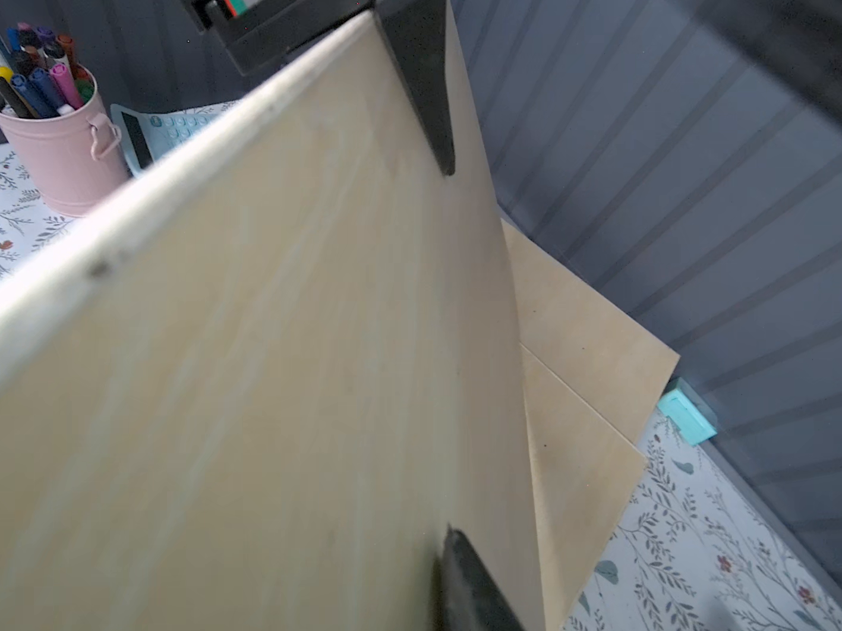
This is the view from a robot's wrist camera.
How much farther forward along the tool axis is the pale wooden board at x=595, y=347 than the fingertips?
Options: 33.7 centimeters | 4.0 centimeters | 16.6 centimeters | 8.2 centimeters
33.7 centimeters

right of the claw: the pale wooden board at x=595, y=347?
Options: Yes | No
Yes

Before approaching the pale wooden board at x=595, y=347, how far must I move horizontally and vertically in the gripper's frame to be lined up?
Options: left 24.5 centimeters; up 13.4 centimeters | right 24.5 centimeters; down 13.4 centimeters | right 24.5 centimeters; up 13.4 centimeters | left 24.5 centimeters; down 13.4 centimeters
right 24.5 centimeters; down 13.4 centimeters

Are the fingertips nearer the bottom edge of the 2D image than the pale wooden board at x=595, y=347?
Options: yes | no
yes

